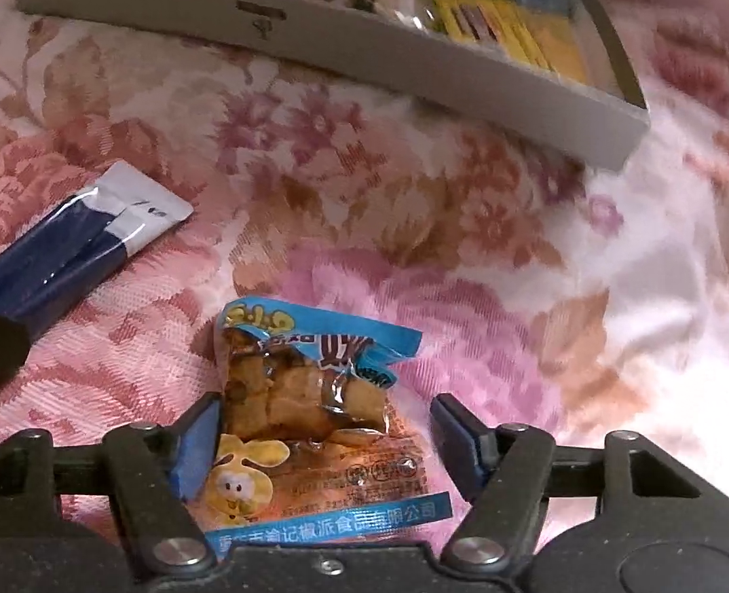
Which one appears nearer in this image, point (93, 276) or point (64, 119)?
point (93, 276)

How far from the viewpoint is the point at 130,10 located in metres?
0.203

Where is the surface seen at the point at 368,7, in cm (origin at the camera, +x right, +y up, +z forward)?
(0.4, 13.1, 20.4)

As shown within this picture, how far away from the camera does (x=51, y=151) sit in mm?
197

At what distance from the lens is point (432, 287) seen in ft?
0.719

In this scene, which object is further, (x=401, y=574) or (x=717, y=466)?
(x=717, y=466)

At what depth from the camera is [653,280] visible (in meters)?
0.226

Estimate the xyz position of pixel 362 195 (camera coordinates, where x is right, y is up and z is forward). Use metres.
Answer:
(-0.001, 0.044, 0.222)

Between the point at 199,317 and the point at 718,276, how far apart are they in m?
0.276

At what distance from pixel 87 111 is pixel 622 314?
273 mm

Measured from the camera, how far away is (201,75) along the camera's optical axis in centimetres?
21.5

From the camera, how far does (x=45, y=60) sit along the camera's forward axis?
203 millimetres

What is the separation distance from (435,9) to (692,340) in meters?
0.217

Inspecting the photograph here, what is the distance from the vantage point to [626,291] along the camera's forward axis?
223 mm

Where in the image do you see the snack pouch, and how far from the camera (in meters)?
(316, 398), 0.130 meters

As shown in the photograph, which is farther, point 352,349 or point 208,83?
point 208,83

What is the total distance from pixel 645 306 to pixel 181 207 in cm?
22.0

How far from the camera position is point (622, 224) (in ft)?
0.759
